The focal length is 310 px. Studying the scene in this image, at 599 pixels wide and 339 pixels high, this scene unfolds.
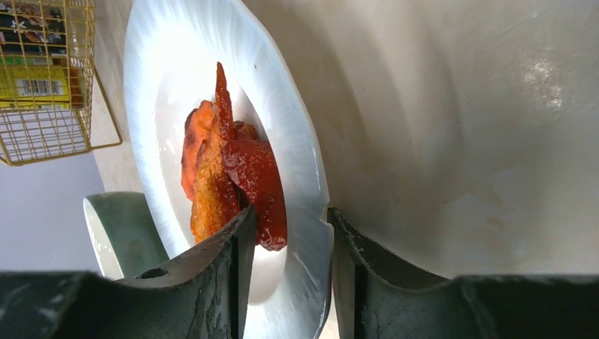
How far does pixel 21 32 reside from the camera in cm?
22.7

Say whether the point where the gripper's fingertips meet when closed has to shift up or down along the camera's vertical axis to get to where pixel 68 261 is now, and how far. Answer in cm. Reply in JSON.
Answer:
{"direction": "down", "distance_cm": 16.7}

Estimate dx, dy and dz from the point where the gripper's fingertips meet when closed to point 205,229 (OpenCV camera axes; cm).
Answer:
(-4.7, 1.1, 1.6)

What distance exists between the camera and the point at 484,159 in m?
0.095

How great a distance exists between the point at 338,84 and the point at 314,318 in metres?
0.100

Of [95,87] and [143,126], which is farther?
[95,87]

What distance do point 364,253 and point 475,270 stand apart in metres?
0.047

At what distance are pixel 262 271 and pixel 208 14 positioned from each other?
13.3 centimetres

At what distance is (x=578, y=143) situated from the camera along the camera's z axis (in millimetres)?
78

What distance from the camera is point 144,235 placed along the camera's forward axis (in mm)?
256

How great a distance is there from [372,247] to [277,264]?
80 millimetres

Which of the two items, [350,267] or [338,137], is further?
[338,137]

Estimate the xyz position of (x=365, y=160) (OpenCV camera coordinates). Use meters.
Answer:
(0.028, -0.005, 0.129)

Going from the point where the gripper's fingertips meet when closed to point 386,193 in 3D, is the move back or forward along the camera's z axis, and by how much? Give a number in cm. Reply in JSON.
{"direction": "back", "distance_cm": 2.3}

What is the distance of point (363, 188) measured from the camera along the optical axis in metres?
0.134

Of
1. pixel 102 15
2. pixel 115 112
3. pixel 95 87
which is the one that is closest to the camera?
pixel 102 15

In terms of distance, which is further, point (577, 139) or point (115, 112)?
point (115, 112)

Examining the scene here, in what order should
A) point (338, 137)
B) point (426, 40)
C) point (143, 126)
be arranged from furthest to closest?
point (143, 126)
point (338, 137)
point (426, 40)

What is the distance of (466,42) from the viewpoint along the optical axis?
91mm

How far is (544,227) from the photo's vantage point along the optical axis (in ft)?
0.288

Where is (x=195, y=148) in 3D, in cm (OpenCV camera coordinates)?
(-6.1, -1.3, 17.7)

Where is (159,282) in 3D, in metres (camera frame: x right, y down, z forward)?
(-0.029, 0.023, 0.063)

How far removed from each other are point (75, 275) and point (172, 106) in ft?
0.633

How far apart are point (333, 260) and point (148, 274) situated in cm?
6.3

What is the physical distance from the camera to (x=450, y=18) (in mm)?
92

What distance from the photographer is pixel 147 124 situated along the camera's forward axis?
0.741ft

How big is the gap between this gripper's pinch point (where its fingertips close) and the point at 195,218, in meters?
0.060
